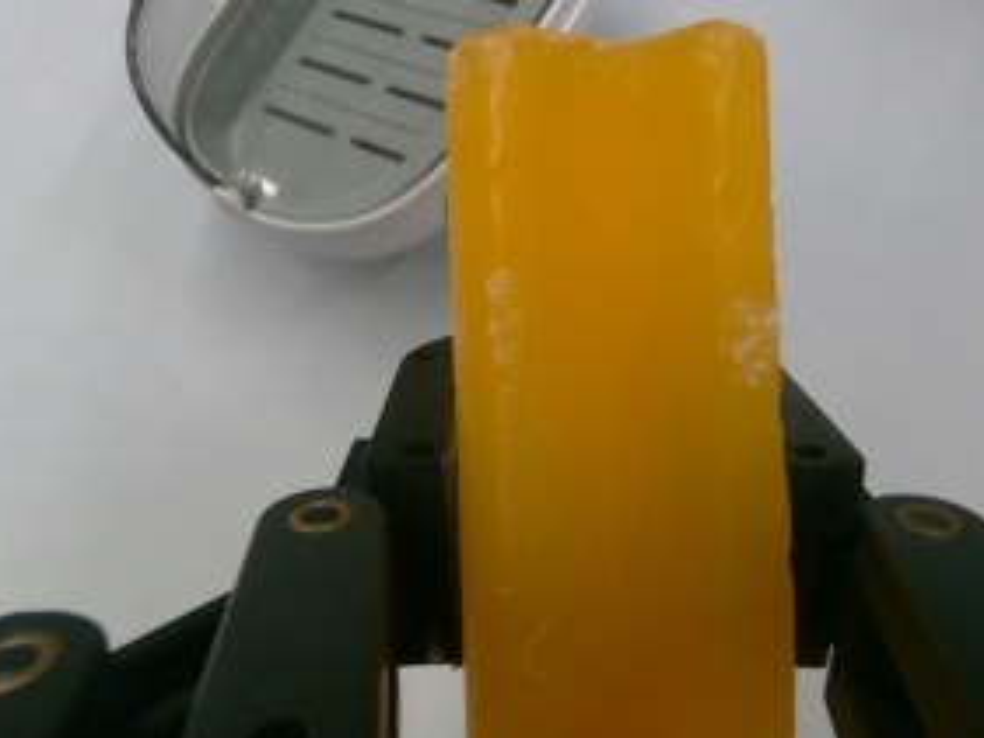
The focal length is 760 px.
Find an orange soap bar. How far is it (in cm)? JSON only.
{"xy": [611, 232], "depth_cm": 7.7}
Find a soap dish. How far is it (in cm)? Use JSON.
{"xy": [288, 85], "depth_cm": 18.1}
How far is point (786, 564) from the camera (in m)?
0.08
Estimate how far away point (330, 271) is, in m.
0.22
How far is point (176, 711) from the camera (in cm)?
6.6
